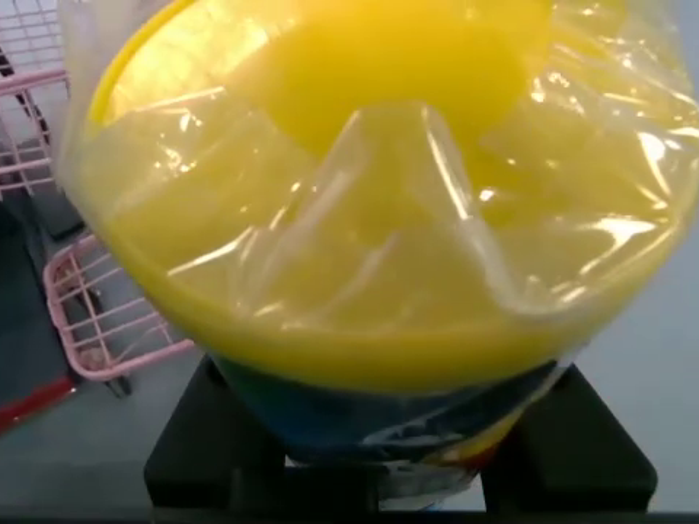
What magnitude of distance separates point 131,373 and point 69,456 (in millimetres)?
180

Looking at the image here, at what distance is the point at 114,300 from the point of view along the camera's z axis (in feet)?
3.13

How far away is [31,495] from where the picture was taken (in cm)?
84.3

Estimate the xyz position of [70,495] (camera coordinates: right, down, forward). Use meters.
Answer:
(-0.509, 0.427, 0.855)

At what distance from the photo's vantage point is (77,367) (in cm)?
82.7

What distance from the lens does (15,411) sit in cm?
83.2

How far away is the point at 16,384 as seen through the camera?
823mm

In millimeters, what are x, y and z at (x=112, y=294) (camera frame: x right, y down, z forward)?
(-483, 67, 959)

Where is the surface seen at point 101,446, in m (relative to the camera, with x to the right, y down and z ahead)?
(-0.473, 0.351, 0.893)

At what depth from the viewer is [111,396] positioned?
926mm

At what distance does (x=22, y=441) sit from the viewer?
86.9 centimetres

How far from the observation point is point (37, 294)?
89.3 centimetres

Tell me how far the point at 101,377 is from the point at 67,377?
73mm

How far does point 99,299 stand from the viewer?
0.95 m

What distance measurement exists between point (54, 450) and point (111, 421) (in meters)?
0.11

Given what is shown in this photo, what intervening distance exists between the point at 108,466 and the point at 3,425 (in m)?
0.20

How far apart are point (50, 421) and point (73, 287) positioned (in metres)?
0.26
